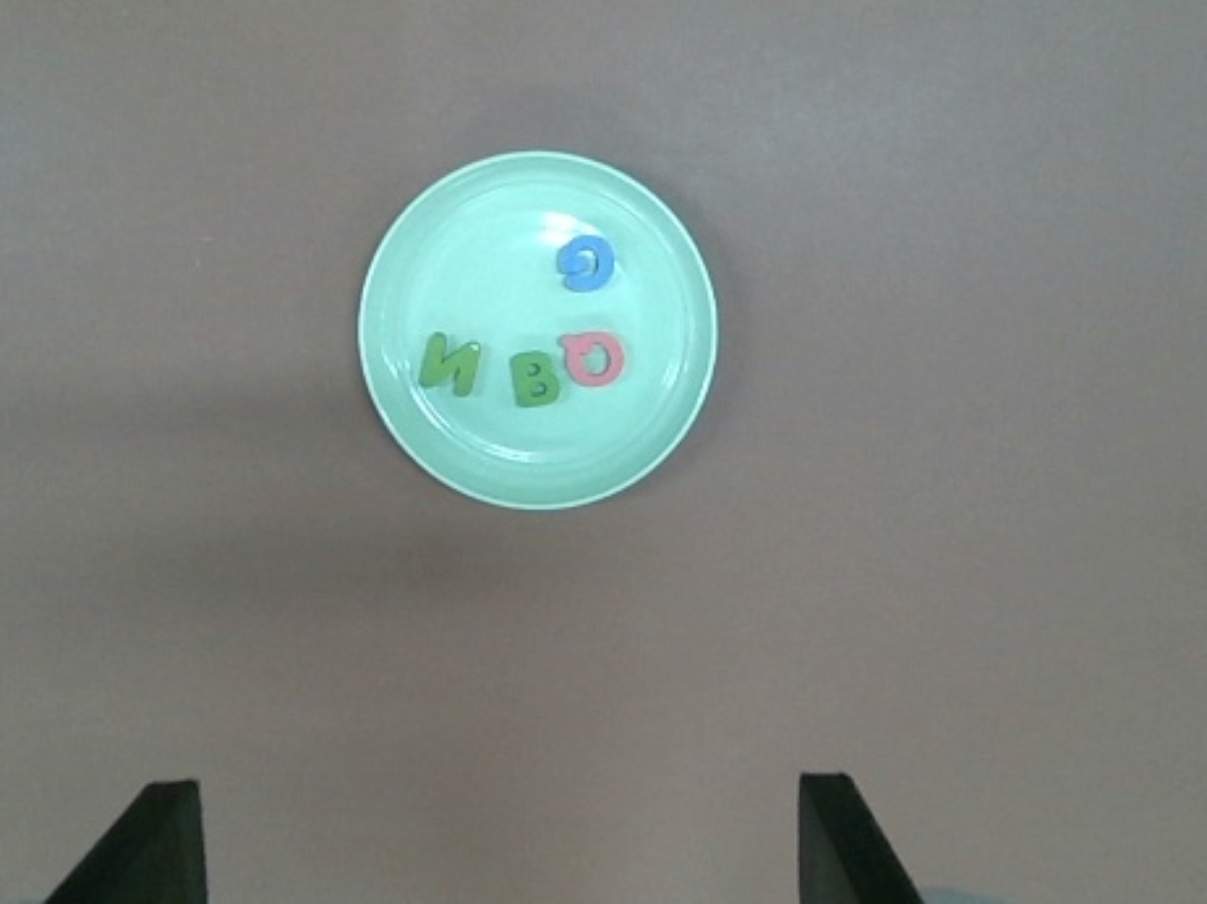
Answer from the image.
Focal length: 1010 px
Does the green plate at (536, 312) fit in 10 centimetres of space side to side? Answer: nope
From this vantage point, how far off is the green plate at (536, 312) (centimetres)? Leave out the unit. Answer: 58
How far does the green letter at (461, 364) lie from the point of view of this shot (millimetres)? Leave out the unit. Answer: 580
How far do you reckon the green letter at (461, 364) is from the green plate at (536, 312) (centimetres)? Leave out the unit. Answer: 5
